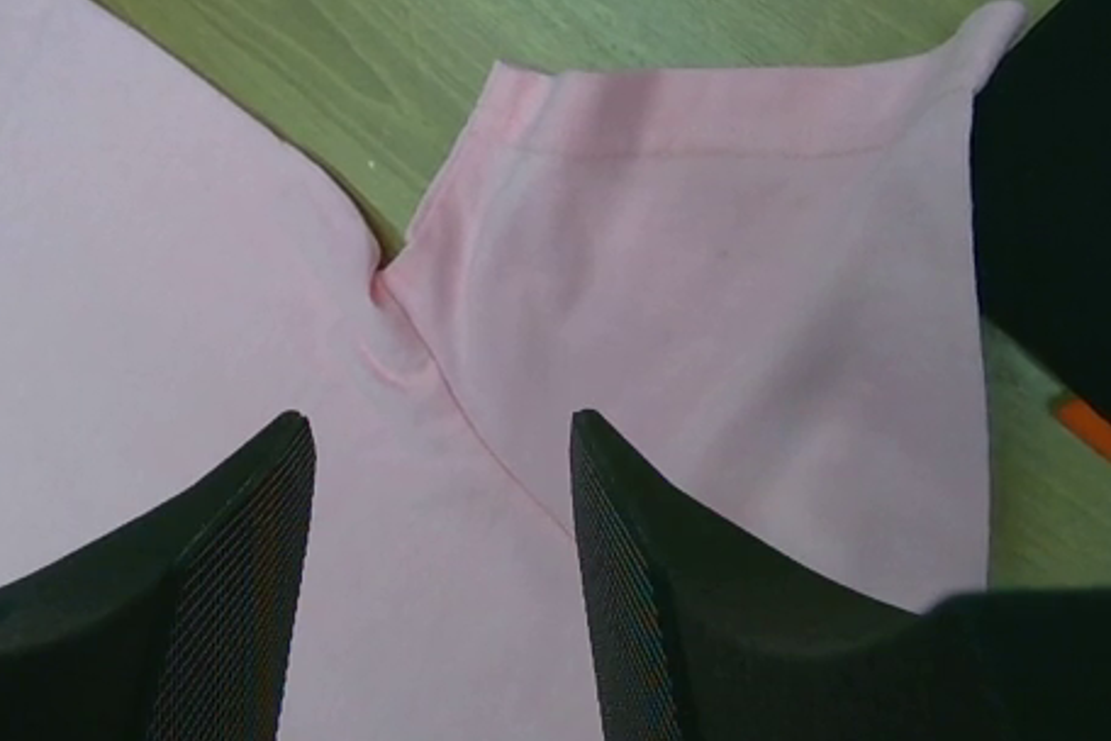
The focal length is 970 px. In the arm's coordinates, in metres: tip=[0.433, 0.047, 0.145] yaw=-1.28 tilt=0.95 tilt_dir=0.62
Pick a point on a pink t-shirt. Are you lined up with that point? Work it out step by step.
Pink t-shirt: at (10, 276)
Spot straight below the gripper: (644, 382)
Gap right in the image ≈ -0.248 m
Gap up in the image ≈ 0.036 m
Image right, in the arm's axes = (cos(yaw), sin(yaw)) = (cos(-1.28), sin(-1.28)) = (0.287, -0.958)
Image up, in the arm's axes = (-sin(yaw), cos(yaw)) = (0.958, 0.287)
Move = gap right × image right + gap up × image up = -0.248 × (0.287, -0.958) + 0.036 × (0.958, 0.287) = (-0.037, 0.248) m
New position = tip + move = (0.433, 0.047) + (-0.037, 0.248) = (0.396, 0.295) m
Length of the move = √((-0.037)² + 0.248²) = 0.251 m
Lined up (within 0.02 m)? 0.251 ≥ 0.02, so no
